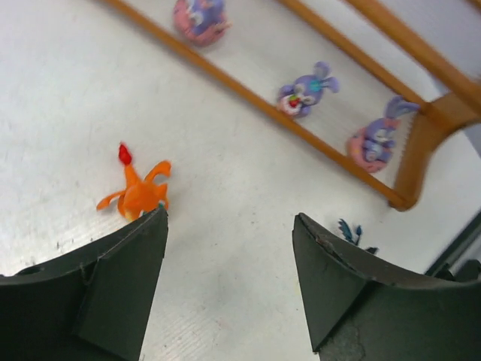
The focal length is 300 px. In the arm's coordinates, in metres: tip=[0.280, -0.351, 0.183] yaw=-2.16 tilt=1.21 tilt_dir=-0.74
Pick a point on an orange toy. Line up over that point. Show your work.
Orange toy: pixel (143, 195)
Going straight down, the gripper lands at: (175, 245)
Gap right in the image: about -0.038 m
Gap up in the image: about 0.034 m
Image right, in the arm's axes = (cos(yaw), sin(yaw)) = (cos(-2.16), sin(-2.16)) = (-0.556, -0.831)
Image up, in the arm's axes = (-sin(yaw), cos(yaw)) = (0.831, -0.556)
Move = gap right * image right + gap up * image up = -0.038 * (-0.556, -0.831) + 0.034 * (0.831, -0.556) = (0.049, 0.013) m
Target = tip + move = (0.280, -0.351) + (0.049, 0.013) = (0.329, -0.338) m
Distance to move = sqrt(0.049^2 + 0.013^2) = 0.051 m
Already lined up (within 0.02 m)? 0.051 >= 0.02, so no
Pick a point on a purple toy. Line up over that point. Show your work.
Purple toy: pixel (296, 99)
Going straight down, the gripper lands at: (175, 245)
Gap right in the image: about 0.123 m
Gap up in the image: about 0.172 m
Image right, in the arm's axes = (cos(yaw), sin(yaw)) = (cos(-2.16), sin(-2.16)) = (-0.556, -0.831)
Image up, in the arm's axes = (-sin(yaw), cos(yaw)) = (0.831, -0.556)
Move = gap right * image right + gap up * image up = 0.123 * (-0.556, -0.831) + 0.172 * (0.831, -0.556) = (0.075, -0.198) m
Target = tip + move = (0.280, -0.351) + (0.075, -0.198) = (0.355, -0.549) m
Distance to move = sqrt(0.075^2 + (-0.198)^2) = 0.212 m
Already lined up (within 0.02 m)? 0.212 >= 0.02, so no
